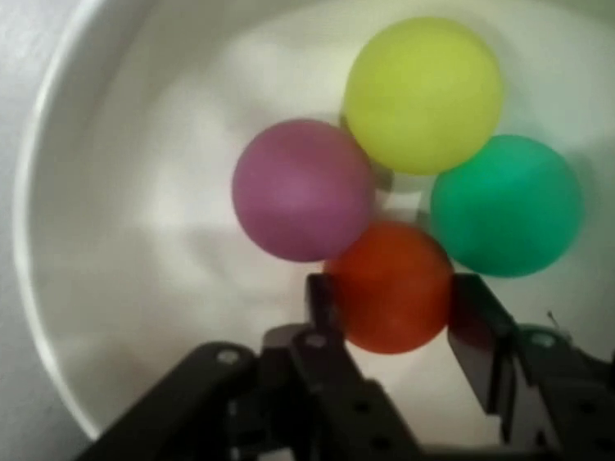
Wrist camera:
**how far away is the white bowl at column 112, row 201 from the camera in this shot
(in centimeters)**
16.3 cm.

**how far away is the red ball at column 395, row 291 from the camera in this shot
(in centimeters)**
16.3 cm.

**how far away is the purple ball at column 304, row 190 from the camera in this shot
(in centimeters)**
15.8 cm.

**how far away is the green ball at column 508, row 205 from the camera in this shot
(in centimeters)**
15.9 cm.

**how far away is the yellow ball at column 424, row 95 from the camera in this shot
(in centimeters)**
14.7 cm.

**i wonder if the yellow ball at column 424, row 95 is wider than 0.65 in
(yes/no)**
Yes.

